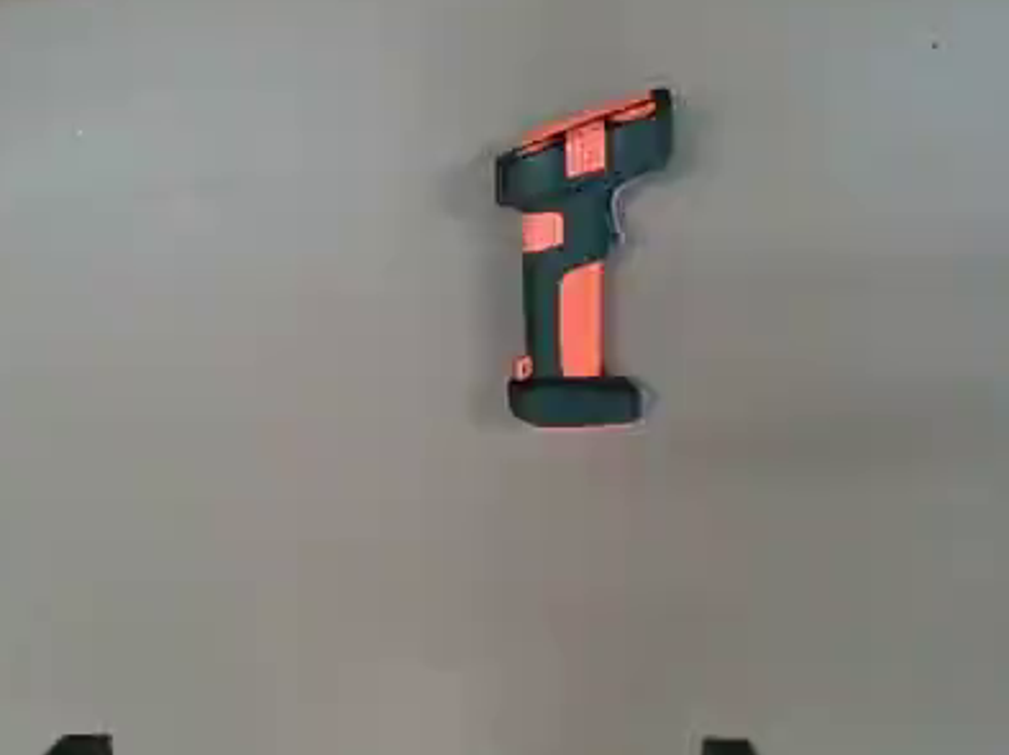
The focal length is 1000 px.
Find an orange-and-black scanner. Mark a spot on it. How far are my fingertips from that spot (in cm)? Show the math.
Where the fingertips would meet: at (412, 753), depth ≈ 15.6 cm
Orange-and-black scanner: at (567, 172), depth ≈ 54.7 cm
Ahead = object depth - fingertip depth = 54.7 - 15.6 = 39.1 cm
Right of the fingertips ≈ 6.4 cm
Down from the fingertips ≈ -19.3 cm
Distance = sqrt(ahead^2 + right^2 + down^2) = sqrt(39.1^2 + 6.4^2 + (-19.3)^2) = 44.1 cm
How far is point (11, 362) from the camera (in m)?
0.627
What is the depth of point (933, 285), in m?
0.601
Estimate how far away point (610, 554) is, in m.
0.645
